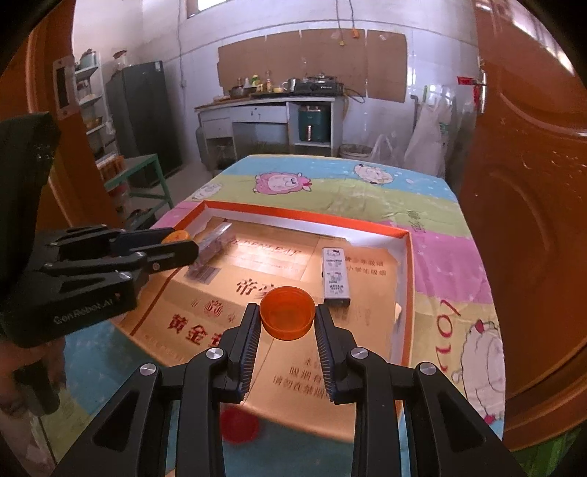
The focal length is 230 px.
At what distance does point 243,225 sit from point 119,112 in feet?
8.29

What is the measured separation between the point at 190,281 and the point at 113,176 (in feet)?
4.69

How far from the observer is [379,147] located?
1.06 meters

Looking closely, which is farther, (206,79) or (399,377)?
(206,79)

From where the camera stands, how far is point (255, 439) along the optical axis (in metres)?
0.12

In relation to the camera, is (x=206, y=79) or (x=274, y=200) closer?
(x=274, y=200)

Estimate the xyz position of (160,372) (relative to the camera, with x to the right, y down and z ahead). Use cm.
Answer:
(-4.4, 4.2, 6.1)

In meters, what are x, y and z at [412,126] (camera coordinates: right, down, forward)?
(1.019, -1.027, 1.459)

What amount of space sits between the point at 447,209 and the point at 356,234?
0.746 feet

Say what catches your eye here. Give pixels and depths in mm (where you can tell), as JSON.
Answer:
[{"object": "green stool", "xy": [161, 178], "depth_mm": 1407}, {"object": "white printed box", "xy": [334, 275], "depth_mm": 222}, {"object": "red cap", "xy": [239, 425], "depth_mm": 129}, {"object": "kitchen counter", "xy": [263, 106], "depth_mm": 1404}, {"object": "translucent orange cap", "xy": [287, 317], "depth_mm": 120}, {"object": "clear plastic packet", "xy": [213, 250]}]

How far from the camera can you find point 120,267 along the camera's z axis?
9.9cm

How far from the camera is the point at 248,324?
9.4 centimetres

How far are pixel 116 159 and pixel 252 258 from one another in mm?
1467

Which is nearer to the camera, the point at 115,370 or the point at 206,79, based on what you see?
the point at 115,370

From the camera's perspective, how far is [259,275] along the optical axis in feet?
0.81

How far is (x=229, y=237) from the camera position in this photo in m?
0.30

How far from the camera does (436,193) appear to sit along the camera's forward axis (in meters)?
0.39

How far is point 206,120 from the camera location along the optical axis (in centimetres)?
164.6
